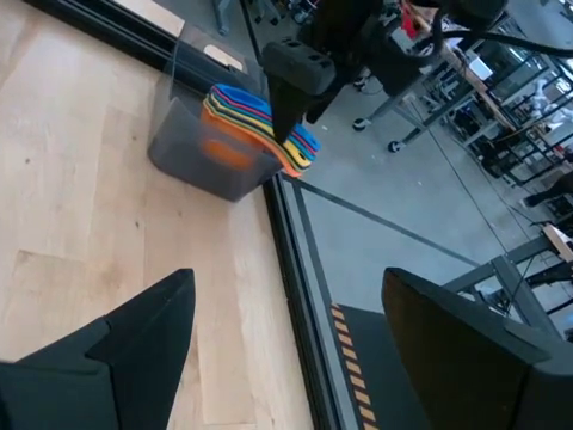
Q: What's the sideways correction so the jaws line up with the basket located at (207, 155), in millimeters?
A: 54 left
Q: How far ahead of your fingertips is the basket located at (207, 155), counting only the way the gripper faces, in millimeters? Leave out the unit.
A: 286
